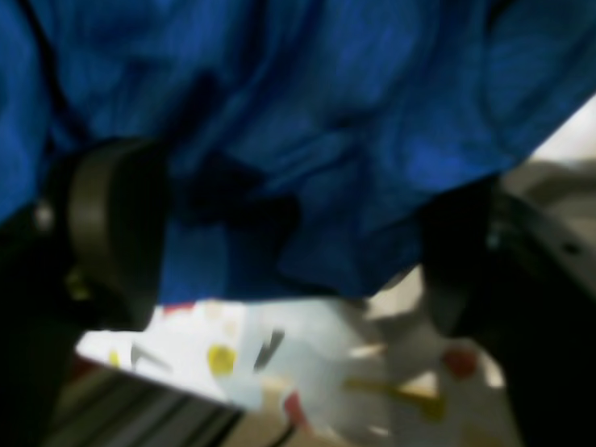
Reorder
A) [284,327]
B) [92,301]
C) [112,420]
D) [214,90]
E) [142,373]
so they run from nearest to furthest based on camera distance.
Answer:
1. [92,301]
2. [214,90]
3. [284,327]
4. [142,373]
5. [112,420]

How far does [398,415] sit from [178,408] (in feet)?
0.71

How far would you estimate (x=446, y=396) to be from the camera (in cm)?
11.8

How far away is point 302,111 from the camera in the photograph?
9.4 centimetres

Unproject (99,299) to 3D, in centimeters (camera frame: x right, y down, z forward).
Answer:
(-3.7, 1.4, 8.1)

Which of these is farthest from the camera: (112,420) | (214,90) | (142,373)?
(112,420)

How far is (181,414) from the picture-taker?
29.8cm

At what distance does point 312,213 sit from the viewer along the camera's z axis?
10.2cm

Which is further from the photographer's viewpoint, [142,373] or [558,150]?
[142,373]

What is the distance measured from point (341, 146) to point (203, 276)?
0.155 feet

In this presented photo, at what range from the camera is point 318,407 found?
0.14 m

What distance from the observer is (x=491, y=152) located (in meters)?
0.08

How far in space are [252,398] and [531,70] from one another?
126mm

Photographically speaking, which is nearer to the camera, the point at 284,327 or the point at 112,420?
the point at 284,327

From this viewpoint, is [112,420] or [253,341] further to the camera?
[112,420]

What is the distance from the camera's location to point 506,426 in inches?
4.33

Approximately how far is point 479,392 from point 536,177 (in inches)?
2.28

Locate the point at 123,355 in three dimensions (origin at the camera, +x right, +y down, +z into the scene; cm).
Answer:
(-7.4, 5.6, 18.6)

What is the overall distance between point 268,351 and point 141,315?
0.07 metres

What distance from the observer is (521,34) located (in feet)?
0.24

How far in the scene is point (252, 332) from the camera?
0.15 m

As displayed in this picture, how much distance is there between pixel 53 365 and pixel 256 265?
0.159ft

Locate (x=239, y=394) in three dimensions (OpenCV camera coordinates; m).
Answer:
(-0.020, 0.059, 0.154)
